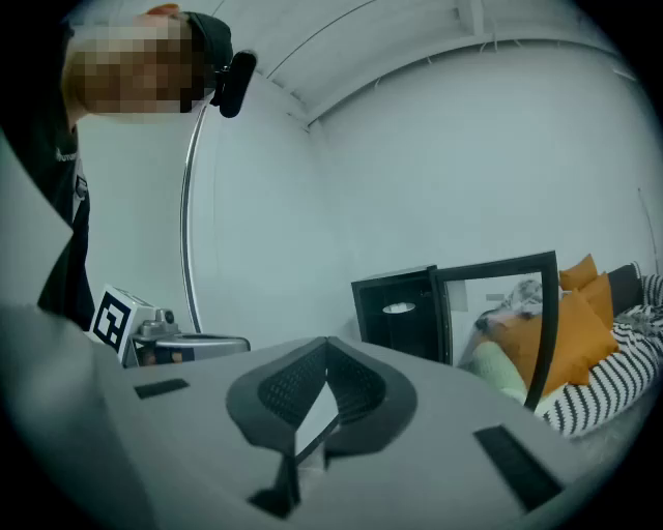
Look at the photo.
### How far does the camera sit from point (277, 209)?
About 93.9 cm

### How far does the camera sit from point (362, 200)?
About 125.1 cm

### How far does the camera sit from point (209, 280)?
About 56.2 cm

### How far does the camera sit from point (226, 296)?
About 60.6 cm

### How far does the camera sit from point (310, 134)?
About 145.4 cm

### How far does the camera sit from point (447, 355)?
About 45.8 cm

